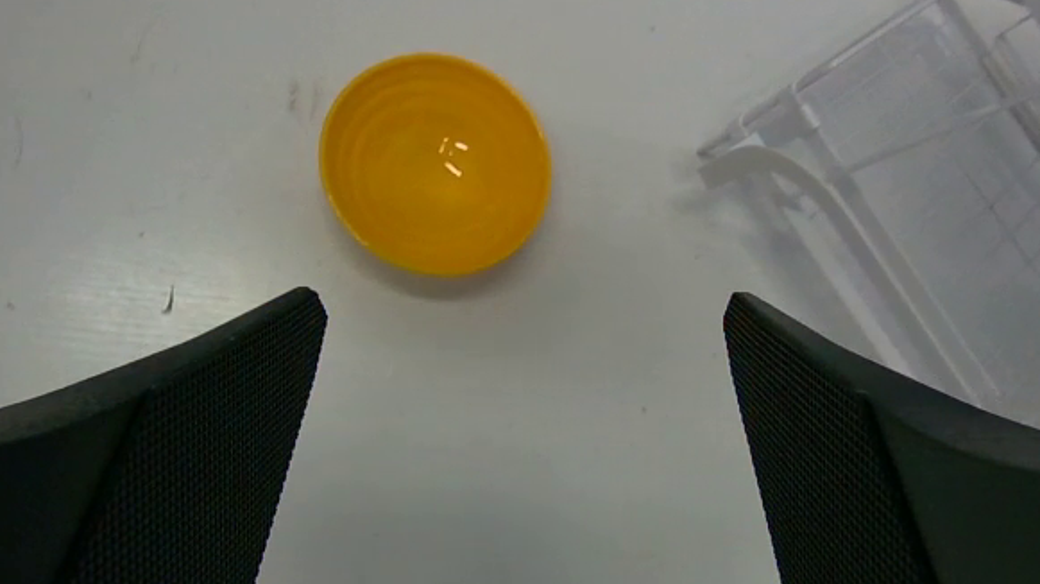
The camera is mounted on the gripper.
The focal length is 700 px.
distance from the orange-yellow bowl @ [434, 153] to the dish rack @ [938, 163] (cm)?
Answer:
42.4 centimetres
Which lies at the greater depth: the orange-yellow bowl or the dish rack?
Answer:
the dish rack
How about the orange-yellow bowl, does it exceed 5 centimetres across?
Answer:
yes
